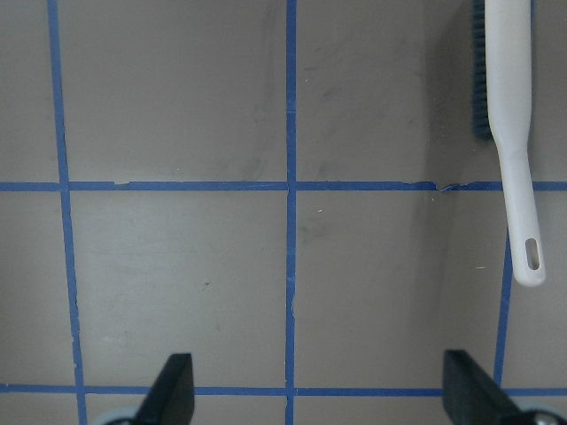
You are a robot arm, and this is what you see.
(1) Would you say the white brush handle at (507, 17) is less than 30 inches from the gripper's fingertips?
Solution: yep
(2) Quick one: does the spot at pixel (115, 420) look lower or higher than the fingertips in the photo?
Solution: lower
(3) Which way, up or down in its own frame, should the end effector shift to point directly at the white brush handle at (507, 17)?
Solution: up
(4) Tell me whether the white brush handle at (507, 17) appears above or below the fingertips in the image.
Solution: above
